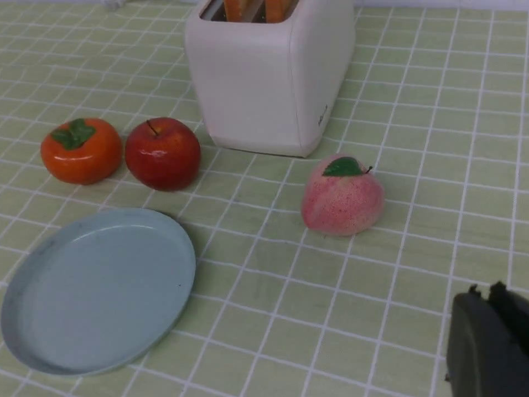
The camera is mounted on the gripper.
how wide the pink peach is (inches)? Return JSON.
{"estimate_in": 2.9}
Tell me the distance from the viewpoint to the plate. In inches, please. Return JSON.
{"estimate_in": 19.6}
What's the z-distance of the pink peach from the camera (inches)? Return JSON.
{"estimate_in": 17.7}
